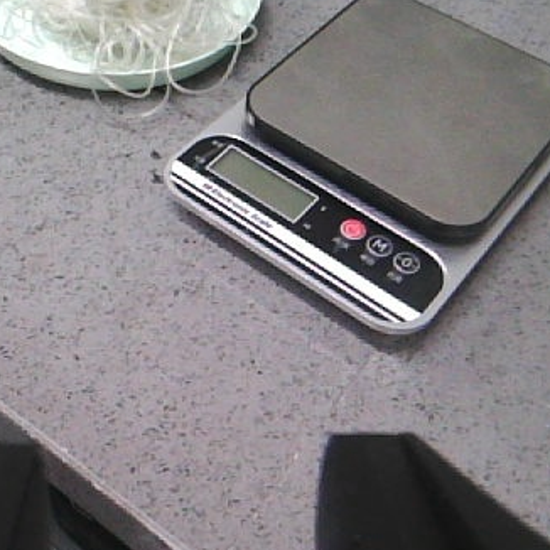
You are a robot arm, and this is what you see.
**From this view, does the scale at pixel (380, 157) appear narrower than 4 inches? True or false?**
False

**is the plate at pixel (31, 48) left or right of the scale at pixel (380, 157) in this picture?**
left

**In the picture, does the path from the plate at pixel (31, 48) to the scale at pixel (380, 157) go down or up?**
down

